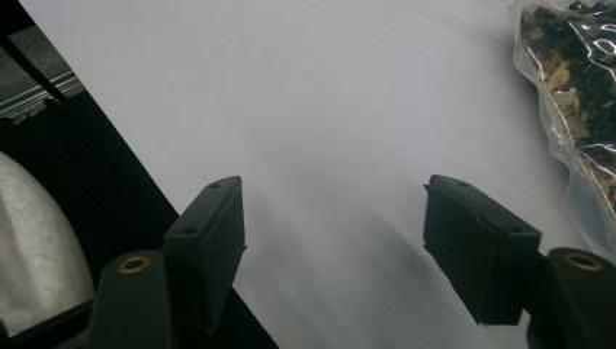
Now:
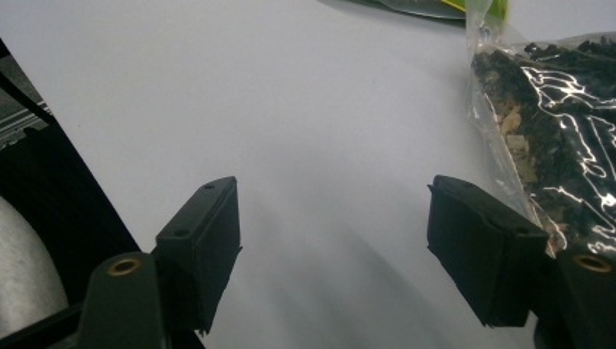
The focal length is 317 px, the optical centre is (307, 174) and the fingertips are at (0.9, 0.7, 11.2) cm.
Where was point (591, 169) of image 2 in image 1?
out of view
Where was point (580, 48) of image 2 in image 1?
out of view
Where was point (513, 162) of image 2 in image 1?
[563, 117]
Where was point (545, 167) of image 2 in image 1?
[599, 122]
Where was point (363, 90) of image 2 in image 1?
[395, 52]
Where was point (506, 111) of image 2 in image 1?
[552, 67]
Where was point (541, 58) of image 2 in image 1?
[589, 14]
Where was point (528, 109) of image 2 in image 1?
[578, 64]
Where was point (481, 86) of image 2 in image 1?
[524, 43]
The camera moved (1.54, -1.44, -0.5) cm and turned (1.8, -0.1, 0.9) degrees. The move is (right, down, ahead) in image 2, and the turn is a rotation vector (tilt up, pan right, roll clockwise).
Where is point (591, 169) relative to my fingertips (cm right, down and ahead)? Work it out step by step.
In image 1: out of view, so can't triangulate
Depth by eye ≈ 11.1 cm
Right of the camera ≈ 10.1 cm
Down from the camera ≈ -0.2 cm
Offset = (right, down, depth) - fingertips = (10.1, -0.2, 11.1) - (0.9, 0.7, 11.2) = (9.2, -0.9, -0.1) cm
Would closing now pinch that exact spot? no
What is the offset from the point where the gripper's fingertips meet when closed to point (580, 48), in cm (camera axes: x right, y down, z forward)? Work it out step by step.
In image 1: out of view, so can't triangulate
Depth by eye ≈ 14.4 cm
Right of the camera = (x - centre x) · depth / focal length = (580 - 307) · 14.4 / 317 = 12.4 cm
Down from the camera = (y - centre y) · depth / focal length = (48 - 174) · 14.4 / 317 = -5.7 cm
Offset = (right, down, depth) - fingertips = (12.4, -5.7, 14.4) - (0.9, 0.7, 11.2) = (11.5, -6.4, 3.2) cm
Would closing now pinch that exact spot? no
